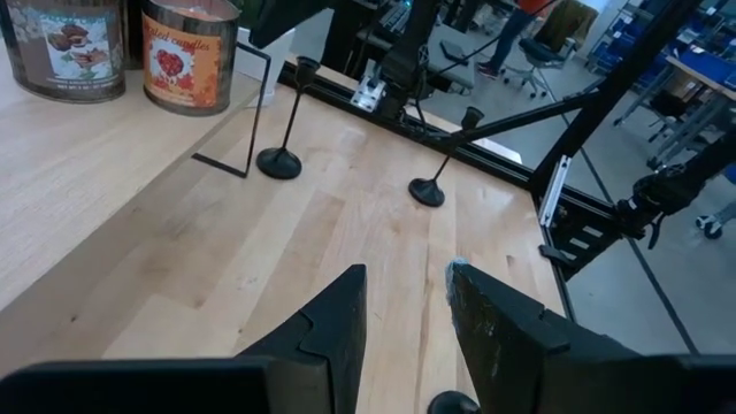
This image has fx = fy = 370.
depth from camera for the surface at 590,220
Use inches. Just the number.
33.2
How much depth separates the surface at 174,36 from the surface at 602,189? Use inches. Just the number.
120.5
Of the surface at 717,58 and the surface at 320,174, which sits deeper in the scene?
surface at 717,58
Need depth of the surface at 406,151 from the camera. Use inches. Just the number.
29.8
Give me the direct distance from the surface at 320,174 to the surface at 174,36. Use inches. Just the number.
12.7
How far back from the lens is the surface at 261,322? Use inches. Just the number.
15.0
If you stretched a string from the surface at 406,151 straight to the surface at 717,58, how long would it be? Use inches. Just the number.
225.3
